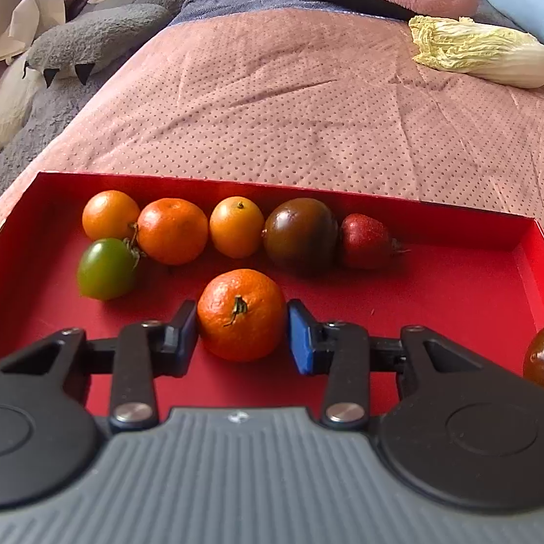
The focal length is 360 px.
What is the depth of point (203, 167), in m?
0.247
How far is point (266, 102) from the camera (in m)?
0.298
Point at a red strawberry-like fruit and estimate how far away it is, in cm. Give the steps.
Location: (364, 242)
Opposite edges: (367, 270), (370, 217)
Span in pixels = √((370 - 367)² + (270 - 217)²) = 53 px
True span ≈ 2.9 cm
Depth = focal length × true span / span in pixels = 360 × 2.9 / 53 = 19.7 cm
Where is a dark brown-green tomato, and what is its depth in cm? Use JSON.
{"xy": [301, 235], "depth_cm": 17.4}
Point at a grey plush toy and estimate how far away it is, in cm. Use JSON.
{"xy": [118, 13], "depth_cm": 71.5}
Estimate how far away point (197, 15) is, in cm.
50.4
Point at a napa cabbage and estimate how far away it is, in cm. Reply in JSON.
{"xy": [483, 49], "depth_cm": 32.8}
